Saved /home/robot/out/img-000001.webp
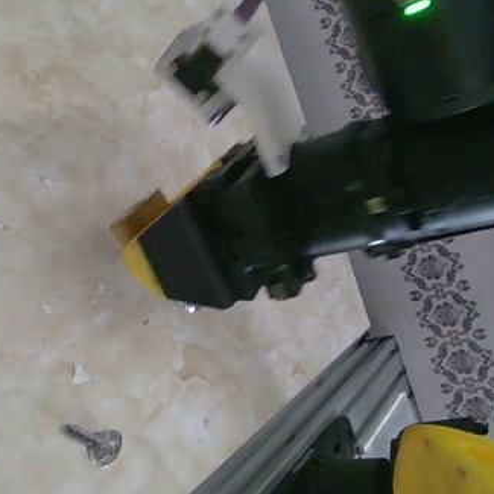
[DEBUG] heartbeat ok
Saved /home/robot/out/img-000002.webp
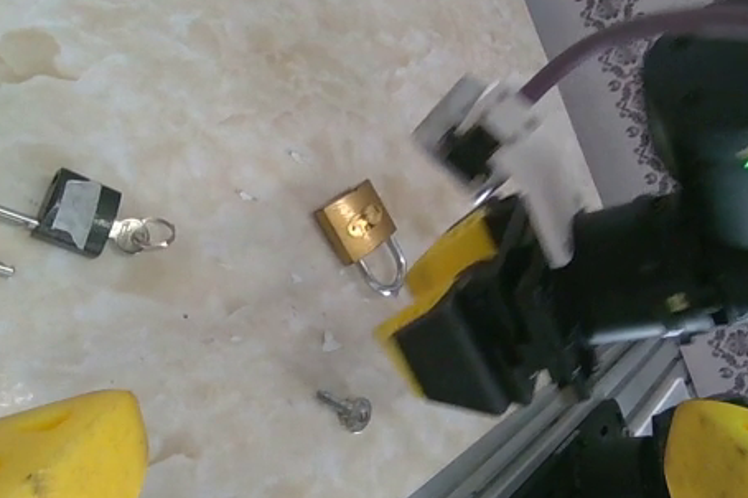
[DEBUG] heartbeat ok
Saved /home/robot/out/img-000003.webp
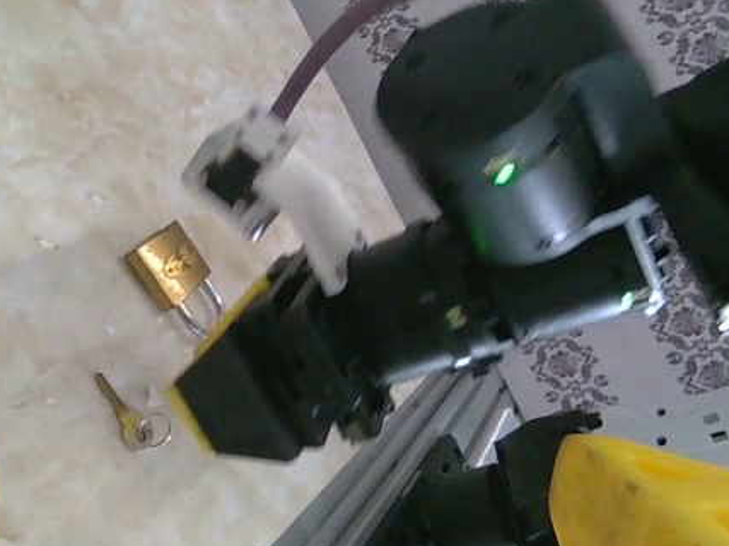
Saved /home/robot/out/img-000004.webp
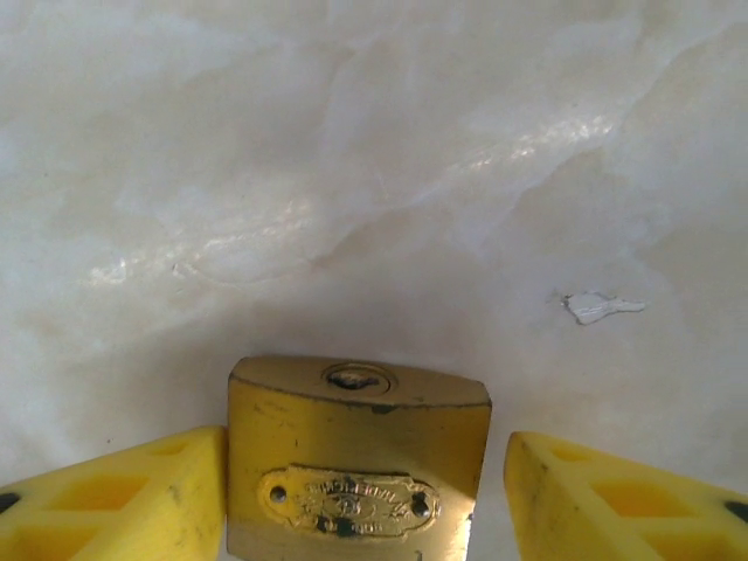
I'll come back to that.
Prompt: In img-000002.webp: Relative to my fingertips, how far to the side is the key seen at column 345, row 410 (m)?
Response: 0.035 m to the left

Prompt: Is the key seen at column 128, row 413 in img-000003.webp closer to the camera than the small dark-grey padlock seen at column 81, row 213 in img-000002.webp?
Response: No

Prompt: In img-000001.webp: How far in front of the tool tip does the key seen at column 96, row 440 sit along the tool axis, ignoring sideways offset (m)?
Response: 0.183 m

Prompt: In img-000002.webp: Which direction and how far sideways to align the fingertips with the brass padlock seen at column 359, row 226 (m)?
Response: 0.030 m to the left

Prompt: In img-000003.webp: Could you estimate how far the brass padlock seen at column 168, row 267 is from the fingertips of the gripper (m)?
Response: 0.294 m

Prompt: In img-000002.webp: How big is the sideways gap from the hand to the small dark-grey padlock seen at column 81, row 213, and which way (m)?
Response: 0.141 m to the left

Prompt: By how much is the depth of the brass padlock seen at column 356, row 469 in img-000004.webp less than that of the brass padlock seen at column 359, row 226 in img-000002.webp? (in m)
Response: 0.328 m

